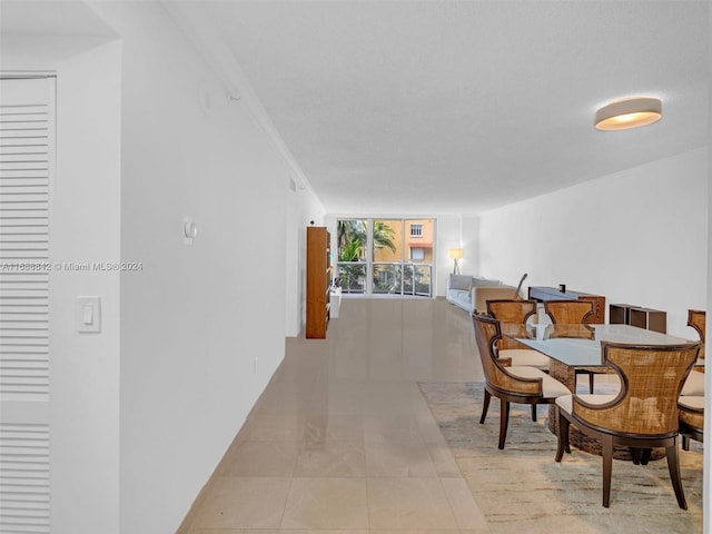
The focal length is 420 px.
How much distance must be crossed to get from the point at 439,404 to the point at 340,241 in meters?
8.86

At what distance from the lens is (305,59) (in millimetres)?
2473

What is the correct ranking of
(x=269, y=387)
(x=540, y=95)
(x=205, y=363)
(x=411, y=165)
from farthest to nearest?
1. (x=411, y=165)
2. (x=269, y=387)
3. (x=540, y=95)
4. (x=205, y=363)

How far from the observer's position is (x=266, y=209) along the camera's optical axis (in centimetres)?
395

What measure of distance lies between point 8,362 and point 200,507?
129 centimetres

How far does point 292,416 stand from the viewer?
3.54 m

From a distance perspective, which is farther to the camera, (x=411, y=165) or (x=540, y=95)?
(x=411, y=165)

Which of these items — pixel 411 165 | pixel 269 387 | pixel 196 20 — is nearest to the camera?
pixel 196 20

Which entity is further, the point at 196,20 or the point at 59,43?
the point at 196,20

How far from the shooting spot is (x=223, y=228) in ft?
8.77

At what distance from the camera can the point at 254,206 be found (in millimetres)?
3475

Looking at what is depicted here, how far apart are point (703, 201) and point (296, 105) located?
4.36m

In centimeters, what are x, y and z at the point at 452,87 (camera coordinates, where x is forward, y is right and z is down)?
(288, 67, -124)

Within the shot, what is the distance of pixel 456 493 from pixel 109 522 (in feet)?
5.93

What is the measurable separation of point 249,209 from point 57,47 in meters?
1.90

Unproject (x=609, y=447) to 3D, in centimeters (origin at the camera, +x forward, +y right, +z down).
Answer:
(232, 141, 101)

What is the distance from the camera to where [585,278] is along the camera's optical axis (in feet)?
21.7

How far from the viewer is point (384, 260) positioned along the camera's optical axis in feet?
40.4

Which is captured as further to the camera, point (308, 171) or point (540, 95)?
point (308, 171)

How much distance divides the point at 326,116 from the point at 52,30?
7.39 ft

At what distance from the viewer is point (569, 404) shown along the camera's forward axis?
8.59 feet

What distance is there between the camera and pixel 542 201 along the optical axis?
817 cm

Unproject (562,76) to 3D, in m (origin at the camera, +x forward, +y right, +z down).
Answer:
(2.70, 1.34, -1.24)
